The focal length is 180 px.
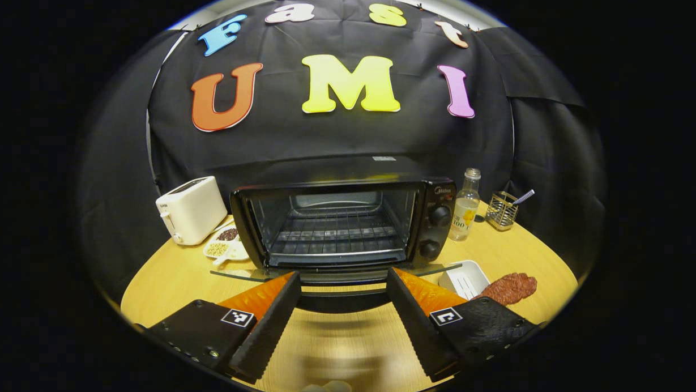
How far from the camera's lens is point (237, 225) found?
0.773 feet

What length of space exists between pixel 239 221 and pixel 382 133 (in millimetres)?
521

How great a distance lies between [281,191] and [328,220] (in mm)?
213

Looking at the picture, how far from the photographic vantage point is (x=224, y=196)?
0.54 metres

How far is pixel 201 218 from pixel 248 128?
35.5 centimetres

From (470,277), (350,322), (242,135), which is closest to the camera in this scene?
(350,322)

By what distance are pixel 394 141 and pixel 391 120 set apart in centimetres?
8.5

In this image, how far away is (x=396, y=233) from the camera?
327mm

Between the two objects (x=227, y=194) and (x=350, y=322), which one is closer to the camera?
(x=350, y=322)

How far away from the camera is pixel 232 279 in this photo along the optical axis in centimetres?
26.5

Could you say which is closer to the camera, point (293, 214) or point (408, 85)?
point (293, 214)

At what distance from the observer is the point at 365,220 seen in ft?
1.32

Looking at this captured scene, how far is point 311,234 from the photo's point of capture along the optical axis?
14.00 inches

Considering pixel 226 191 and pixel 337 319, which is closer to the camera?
pixel 337 319

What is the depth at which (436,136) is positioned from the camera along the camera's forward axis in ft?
1.95

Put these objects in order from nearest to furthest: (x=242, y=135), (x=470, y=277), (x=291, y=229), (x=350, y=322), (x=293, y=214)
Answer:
(x=350, y=322) < (x=470, y=277) < (x=291, y=229) < (x=293, y=214) < (x=242, y=135)

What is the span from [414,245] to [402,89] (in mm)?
602

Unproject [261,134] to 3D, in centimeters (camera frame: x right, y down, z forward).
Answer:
(-28.1, -22.8, 51.0)

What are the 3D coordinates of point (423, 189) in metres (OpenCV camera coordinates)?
(0.102, -0.010, 0.227)

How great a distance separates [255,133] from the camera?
504 millimetres

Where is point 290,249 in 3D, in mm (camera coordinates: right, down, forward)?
(-105, 111, 305)

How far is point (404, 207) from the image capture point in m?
0.28

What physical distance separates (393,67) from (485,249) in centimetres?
72.6
